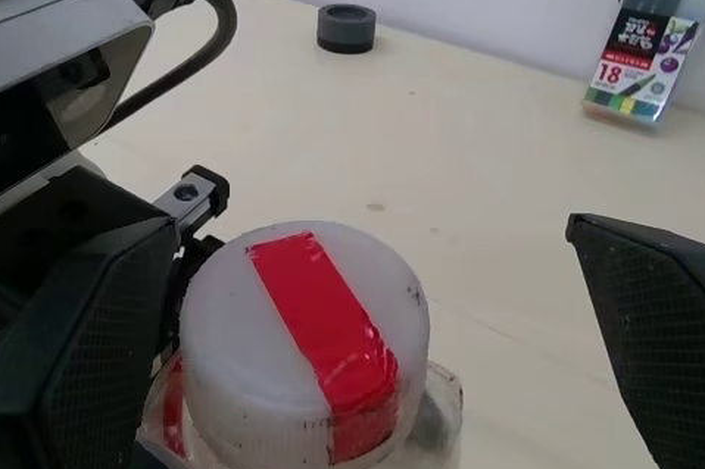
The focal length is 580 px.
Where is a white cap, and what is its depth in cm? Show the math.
Location: (305, 313)
Opposite edges: (183, 354), (427, 354)
Size in pixels = 427 - 183 = 244 px
True size ≈ 3.8 cm
Depth = focal length · true size / size in pixels = 580 · 3.8 / 244 = 9.0 cm
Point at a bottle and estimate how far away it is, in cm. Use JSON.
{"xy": [302, 407], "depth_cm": 8.2}
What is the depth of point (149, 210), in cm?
13.8
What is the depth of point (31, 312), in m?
0.067
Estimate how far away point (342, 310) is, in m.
0.092
